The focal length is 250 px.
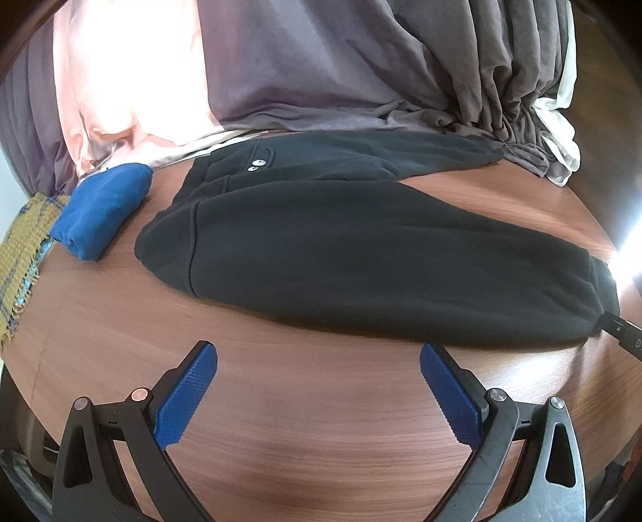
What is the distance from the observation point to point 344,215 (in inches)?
8.83

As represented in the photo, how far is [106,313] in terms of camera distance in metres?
0.20

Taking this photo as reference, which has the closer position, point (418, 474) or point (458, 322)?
point (418, 474)

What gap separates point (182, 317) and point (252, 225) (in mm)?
106

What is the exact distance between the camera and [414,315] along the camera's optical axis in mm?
155

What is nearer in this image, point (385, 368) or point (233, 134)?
point (385, 368)

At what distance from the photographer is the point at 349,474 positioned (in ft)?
0.37

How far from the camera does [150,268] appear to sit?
22.2 centimetres

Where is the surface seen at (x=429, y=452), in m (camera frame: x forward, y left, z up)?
(0.114, -0.071, -0.113)

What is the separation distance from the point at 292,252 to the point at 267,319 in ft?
0.19

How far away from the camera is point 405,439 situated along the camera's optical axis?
0.402ft

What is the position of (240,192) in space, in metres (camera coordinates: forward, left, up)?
(0.236, 0.078, 0.083)

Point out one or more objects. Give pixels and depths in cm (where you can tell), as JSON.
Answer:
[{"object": "folded blue cloth", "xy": [100, 209]}, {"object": "yellow plaid fabric", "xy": [24, 249]}, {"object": "wooden table", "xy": [321, 434], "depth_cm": 13.1}]

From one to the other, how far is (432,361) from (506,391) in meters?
0.11

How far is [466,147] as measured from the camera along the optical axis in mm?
341

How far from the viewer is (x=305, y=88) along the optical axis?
1.237 feet

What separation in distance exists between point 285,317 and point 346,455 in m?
0.11

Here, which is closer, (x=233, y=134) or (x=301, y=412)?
(x=301, y=412)
